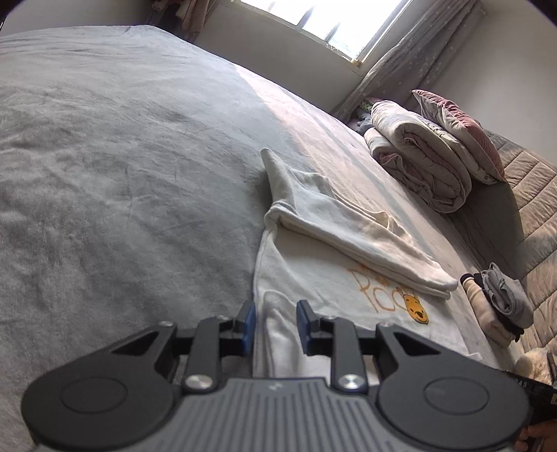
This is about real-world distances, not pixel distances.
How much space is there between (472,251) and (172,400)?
1164mm

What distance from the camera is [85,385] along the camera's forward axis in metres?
0.048

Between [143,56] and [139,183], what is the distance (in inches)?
24.10

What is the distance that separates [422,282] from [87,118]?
0.482 m

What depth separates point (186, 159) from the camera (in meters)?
0.253

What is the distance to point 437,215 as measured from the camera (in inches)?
37.49

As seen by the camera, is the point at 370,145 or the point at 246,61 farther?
the point at 246,61

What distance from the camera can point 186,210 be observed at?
19.9cm

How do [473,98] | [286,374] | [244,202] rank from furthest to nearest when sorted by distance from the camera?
[473,98] > [244,202] > [286,374]

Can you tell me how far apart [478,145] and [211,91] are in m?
1.060

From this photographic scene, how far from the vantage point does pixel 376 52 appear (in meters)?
1.764

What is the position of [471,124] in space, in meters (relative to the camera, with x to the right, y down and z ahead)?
(0.827, -0.505, 0.769)

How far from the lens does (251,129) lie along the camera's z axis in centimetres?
43.4

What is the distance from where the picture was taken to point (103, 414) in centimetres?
4.1

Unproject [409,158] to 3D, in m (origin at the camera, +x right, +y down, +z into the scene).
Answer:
(0.552, -0.353, 0.918)

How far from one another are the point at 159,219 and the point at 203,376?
14.3 centimetres

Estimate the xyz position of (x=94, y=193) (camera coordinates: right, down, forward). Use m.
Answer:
(-0.133, -0.038, 0.156)

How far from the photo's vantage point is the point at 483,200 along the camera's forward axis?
0.934 meters

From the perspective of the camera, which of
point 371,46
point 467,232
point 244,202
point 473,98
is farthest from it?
point 371,46

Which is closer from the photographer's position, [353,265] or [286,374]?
[286,374]

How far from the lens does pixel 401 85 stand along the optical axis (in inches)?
72.94

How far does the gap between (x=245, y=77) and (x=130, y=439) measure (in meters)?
1.154

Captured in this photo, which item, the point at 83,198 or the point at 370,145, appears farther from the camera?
the point at 370,145
